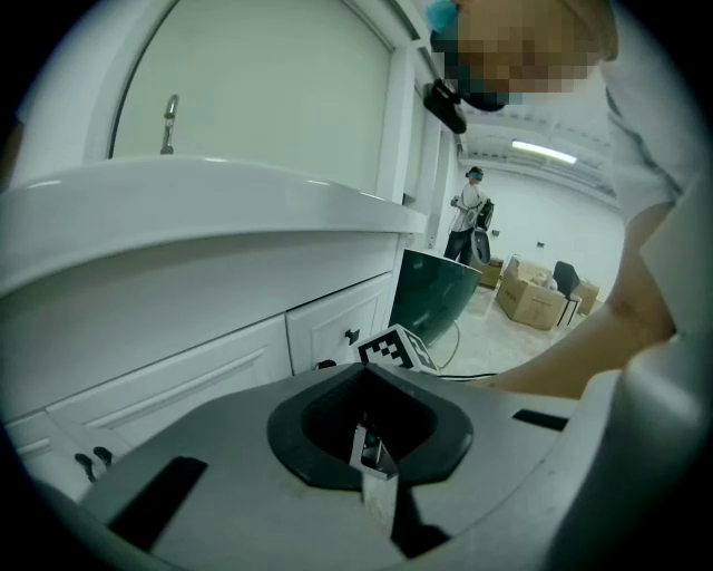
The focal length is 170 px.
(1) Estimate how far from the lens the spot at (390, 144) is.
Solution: Around 109.7 cm.
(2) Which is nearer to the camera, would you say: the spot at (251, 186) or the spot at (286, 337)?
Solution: The spot at (251, 186).
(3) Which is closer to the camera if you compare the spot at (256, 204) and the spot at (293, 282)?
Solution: The spot at (256, 204).
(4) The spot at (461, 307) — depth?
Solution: Around 70.0 cm.
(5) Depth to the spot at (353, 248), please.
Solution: Around 26.2 cm.
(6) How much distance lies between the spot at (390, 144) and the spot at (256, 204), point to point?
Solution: Around 148.4 cm.
